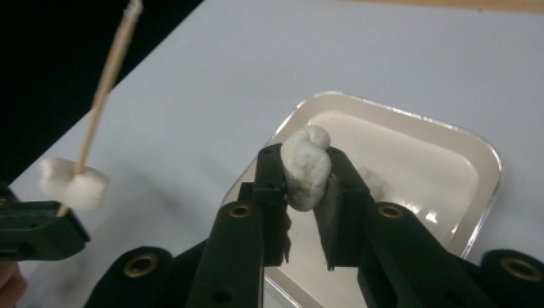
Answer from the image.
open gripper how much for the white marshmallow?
About 1.5 cm.
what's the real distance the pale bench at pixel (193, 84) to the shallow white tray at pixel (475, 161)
About 30.4 cm.
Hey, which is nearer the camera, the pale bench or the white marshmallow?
The white marshmallow.
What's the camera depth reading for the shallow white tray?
About 17.8 cm.
